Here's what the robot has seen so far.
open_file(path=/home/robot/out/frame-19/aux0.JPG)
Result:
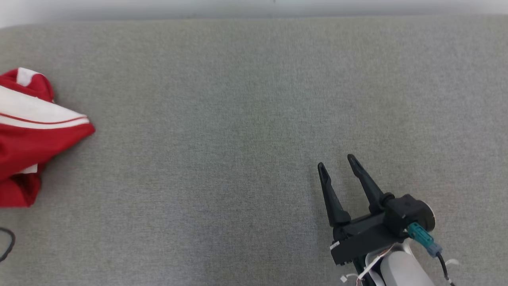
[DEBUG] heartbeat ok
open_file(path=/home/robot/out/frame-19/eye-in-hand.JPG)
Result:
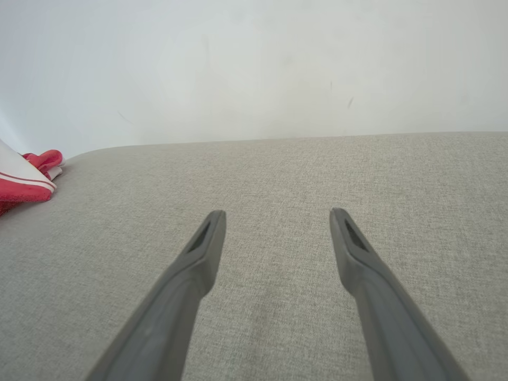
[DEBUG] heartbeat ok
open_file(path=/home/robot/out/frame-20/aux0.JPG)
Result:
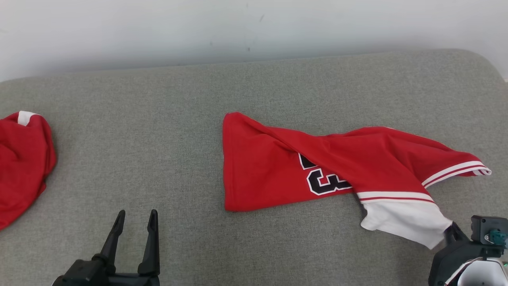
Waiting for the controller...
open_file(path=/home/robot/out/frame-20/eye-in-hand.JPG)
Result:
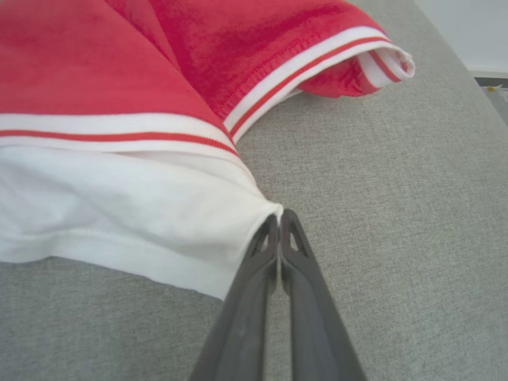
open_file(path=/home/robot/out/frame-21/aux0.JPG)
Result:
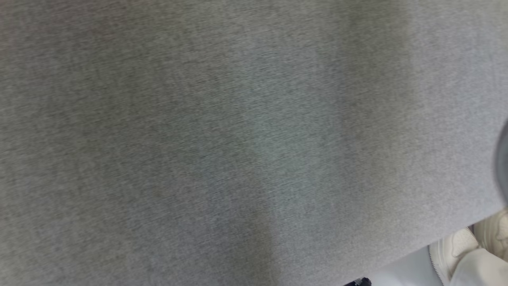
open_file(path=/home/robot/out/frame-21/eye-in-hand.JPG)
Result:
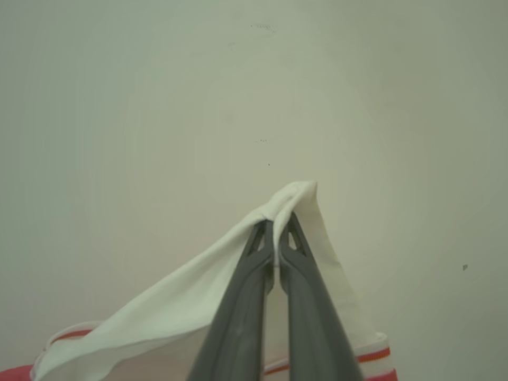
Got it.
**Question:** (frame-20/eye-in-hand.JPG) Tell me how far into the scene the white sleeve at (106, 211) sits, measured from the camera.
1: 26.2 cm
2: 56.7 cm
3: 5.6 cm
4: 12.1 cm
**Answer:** 4: 12.1 cm

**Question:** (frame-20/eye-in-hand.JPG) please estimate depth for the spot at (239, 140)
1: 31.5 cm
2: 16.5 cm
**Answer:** 2: 16.5 cm

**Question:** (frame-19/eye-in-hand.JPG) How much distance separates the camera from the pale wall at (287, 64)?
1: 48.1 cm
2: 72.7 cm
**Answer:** 1: 48.1 cm

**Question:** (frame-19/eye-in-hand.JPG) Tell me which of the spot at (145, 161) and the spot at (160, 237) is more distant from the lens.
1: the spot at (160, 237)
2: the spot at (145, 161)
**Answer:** 2: the spot at (145, 161)

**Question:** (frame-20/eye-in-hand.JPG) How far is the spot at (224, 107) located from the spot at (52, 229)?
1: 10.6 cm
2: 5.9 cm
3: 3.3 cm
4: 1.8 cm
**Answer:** 1: 10.6 cm

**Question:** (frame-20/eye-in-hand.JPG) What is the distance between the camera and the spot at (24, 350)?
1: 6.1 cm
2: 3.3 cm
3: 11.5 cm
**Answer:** 3: 11.5 cm

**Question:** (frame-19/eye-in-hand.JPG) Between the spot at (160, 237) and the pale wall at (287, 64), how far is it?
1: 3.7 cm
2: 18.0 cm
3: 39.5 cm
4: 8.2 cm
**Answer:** 3: 39.5 cm

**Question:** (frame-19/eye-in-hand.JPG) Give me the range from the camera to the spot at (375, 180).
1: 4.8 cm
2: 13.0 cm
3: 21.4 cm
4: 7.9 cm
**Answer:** 3: 21.4 cm

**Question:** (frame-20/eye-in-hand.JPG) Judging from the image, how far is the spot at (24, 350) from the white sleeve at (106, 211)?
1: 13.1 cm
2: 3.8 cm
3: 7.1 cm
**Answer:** 3: 7.1 cm

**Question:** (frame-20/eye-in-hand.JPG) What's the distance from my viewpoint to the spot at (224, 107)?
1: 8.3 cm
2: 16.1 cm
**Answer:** 2: 16.1 cm

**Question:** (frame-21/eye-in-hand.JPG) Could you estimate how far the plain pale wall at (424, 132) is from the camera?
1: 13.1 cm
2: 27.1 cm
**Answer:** 2: 27.1 cm

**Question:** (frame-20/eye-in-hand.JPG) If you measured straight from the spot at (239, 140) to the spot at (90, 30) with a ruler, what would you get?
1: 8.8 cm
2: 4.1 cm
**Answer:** 1: 8.8 cm

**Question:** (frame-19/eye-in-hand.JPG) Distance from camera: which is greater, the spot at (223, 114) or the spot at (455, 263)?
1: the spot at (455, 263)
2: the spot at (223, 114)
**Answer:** 2: the spot at (223, 114)

